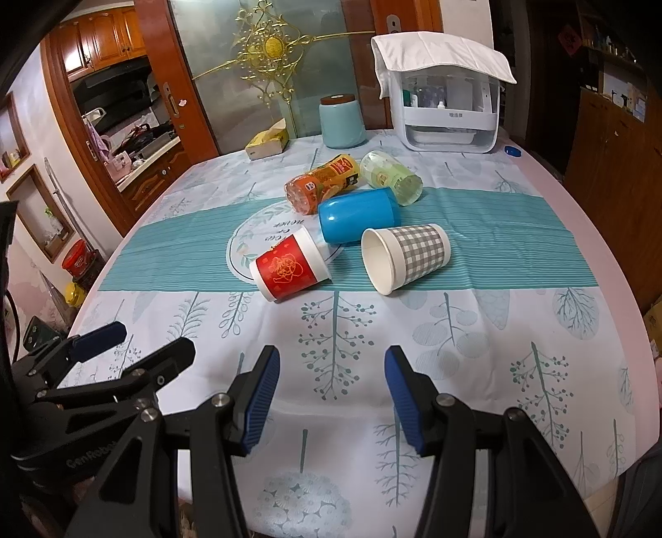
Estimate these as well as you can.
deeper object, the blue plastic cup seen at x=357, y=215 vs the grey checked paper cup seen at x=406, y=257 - the blue plastic cup
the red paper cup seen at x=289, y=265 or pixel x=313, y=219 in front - the red paper cup seen at x=289, y=265
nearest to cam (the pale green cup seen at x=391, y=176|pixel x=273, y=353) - pixel x=273, y=353
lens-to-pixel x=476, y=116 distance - 15.6 in
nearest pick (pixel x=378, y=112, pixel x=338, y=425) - pixel x=338, y=425
